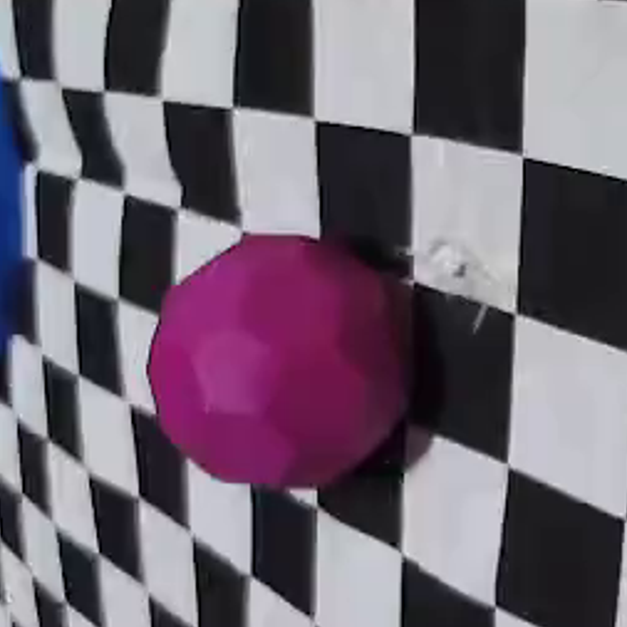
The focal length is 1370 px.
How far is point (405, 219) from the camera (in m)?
0.174
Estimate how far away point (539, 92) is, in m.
0.151
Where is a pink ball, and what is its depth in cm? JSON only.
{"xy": [276, 368], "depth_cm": 16.0}
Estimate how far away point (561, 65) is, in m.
0.148
